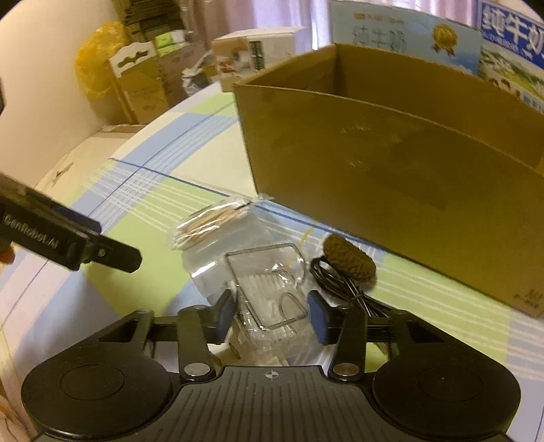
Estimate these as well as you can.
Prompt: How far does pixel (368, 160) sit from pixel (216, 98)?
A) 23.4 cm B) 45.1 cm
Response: B

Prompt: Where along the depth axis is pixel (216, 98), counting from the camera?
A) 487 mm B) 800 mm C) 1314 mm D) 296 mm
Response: A

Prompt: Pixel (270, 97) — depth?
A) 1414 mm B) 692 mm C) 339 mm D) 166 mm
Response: D

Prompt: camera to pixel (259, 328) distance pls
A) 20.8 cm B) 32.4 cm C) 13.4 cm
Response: C

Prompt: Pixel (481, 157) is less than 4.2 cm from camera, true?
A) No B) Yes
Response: A

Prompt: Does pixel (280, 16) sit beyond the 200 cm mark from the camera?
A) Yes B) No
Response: B

